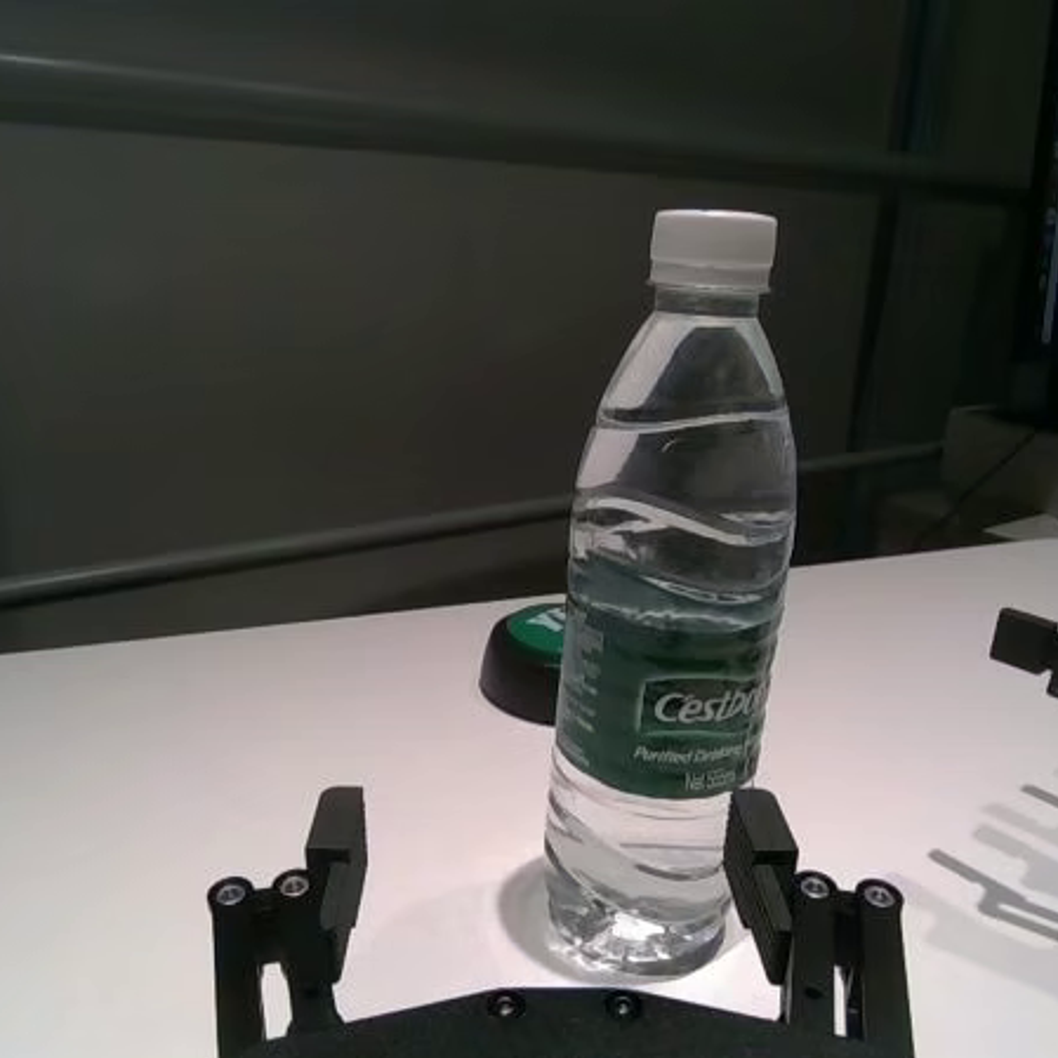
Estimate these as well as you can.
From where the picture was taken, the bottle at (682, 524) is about 10.0 inches away.
